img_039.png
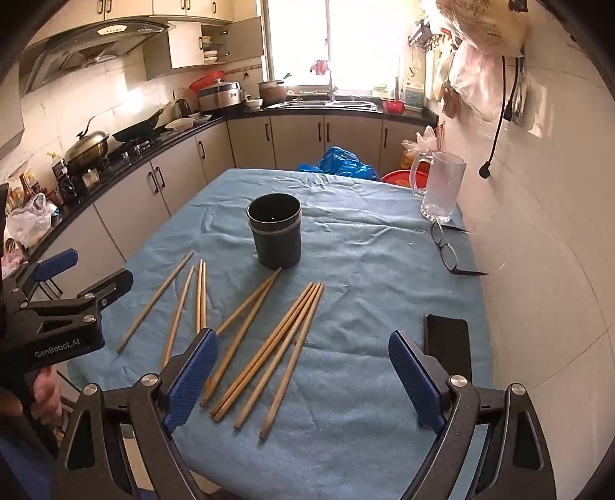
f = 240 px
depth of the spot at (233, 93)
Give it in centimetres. approx. 130.7 cm
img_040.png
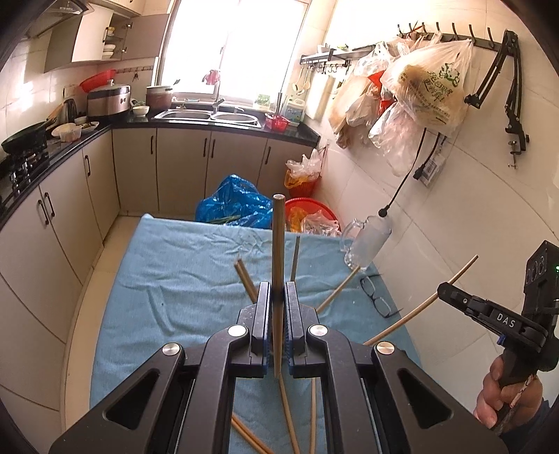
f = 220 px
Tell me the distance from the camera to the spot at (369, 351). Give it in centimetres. approx. 6.8 cm
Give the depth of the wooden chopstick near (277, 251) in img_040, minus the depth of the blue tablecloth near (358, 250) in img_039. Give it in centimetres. -30.7 cm
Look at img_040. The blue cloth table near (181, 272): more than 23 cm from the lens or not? yes
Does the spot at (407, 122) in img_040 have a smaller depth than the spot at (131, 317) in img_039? no
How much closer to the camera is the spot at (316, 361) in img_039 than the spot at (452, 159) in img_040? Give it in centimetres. 18.0 cm
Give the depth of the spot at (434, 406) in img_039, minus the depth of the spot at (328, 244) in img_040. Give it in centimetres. -58.4 cm
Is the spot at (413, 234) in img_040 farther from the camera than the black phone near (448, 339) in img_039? yes
